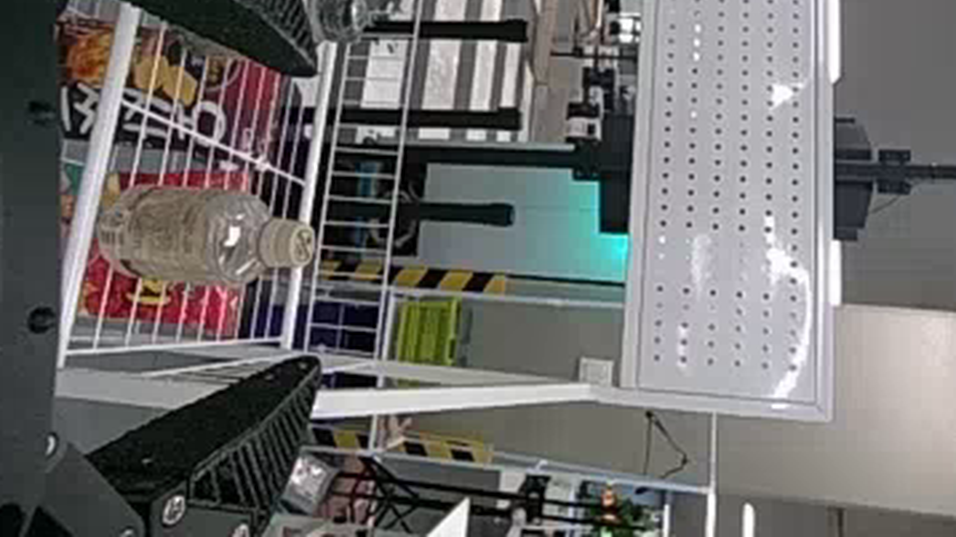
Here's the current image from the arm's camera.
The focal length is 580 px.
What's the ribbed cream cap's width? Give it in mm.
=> ~32 millimetres
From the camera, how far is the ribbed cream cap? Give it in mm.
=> ~365 millimetres
